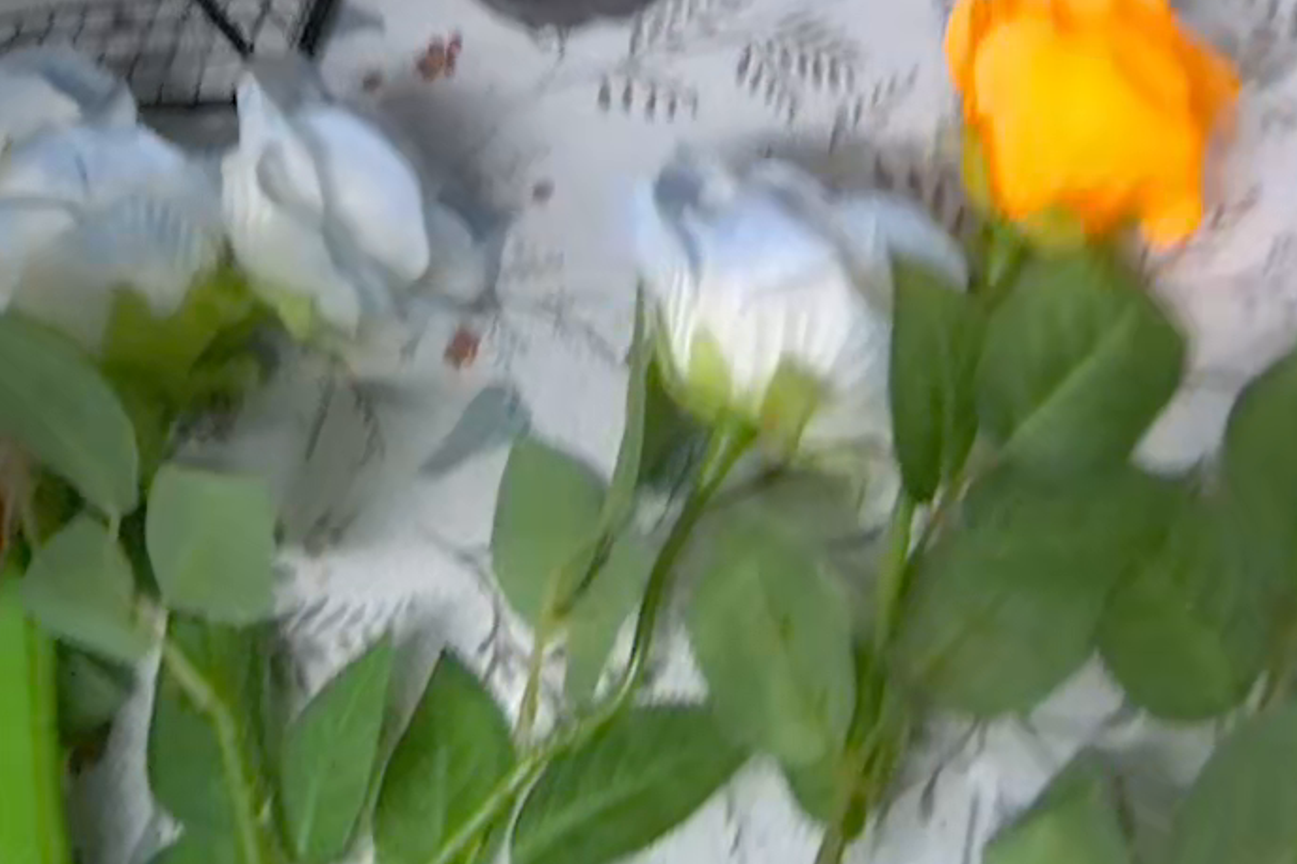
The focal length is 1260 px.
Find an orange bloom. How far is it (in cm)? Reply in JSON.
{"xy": [1088, 85], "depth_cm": 25.3}
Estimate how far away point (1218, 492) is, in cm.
24.2
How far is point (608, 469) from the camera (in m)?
0.306
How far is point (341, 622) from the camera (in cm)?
30.9
